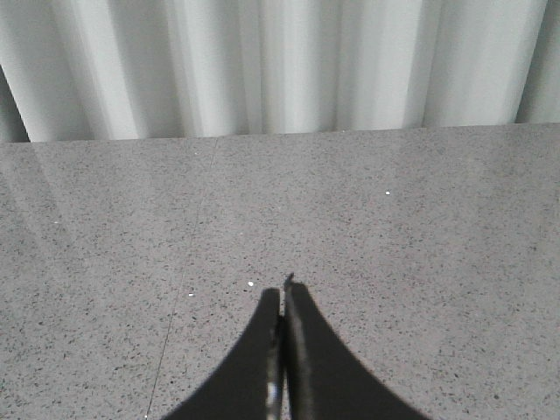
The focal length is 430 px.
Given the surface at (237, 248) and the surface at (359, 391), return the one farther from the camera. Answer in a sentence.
The surface at (237, 248) is the more distant one.
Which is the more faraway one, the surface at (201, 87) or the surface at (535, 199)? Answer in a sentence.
The surface at (201, 87) is more distant.
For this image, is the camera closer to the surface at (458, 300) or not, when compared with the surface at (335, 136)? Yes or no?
yes
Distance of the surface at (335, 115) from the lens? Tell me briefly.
26.4 in from the camera.
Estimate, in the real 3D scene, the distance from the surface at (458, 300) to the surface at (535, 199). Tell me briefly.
Around 7.7 in, point to point.
